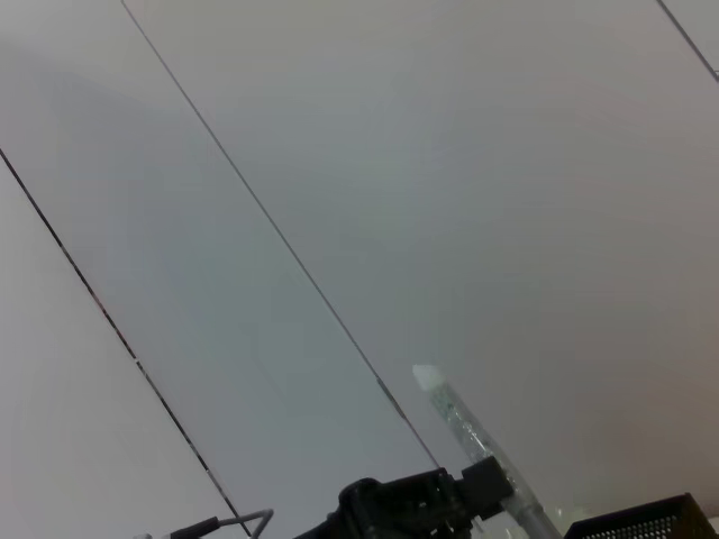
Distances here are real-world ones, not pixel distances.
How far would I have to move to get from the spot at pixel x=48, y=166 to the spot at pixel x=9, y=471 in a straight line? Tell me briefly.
Close to 39.5 cm.

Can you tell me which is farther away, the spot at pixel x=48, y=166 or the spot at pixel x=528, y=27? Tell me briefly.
The spot at pixel x=48, y=166, it's more distant.

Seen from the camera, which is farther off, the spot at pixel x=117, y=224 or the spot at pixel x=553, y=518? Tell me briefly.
the spot at pixel x=117, y=224

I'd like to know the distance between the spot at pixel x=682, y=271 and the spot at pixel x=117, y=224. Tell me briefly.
Around 67.5 cm.

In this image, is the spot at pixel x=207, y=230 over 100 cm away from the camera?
no

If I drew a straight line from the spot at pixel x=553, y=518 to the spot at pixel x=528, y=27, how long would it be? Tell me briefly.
Approximately 37.9 cm.

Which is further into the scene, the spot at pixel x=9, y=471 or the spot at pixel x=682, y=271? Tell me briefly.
The spot at pixel x=9, y=471, by depth.

